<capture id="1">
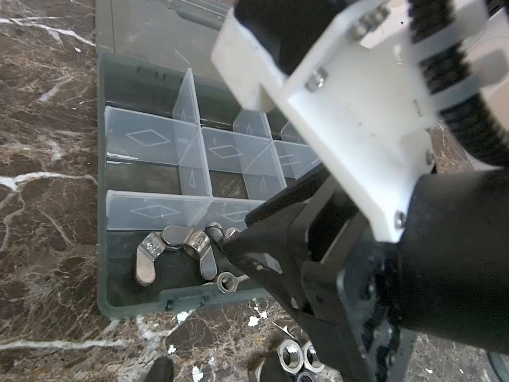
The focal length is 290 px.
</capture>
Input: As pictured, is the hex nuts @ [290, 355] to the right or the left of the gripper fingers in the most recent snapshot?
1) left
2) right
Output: 2
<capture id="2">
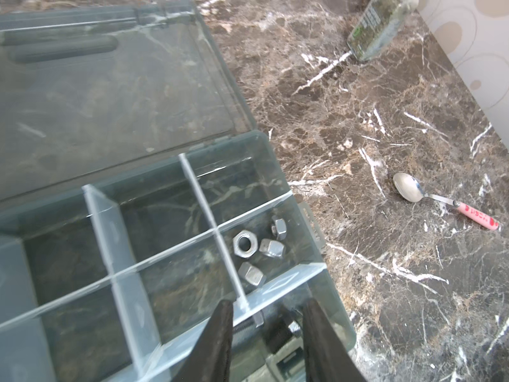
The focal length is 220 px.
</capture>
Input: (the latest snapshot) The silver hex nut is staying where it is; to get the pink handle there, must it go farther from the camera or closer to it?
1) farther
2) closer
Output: 2
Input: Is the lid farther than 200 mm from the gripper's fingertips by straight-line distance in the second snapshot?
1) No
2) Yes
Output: 2
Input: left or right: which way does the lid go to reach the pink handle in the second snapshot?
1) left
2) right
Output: 2
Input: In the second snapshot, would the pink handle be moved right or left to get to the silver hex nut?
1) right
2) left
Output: 2
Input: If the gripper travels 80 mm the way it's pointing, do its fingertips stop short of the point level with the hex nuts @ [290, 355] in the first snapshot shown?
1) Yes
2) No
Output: 1
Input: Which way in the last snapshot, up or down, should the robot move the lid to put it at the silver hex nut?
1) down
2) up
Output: 1
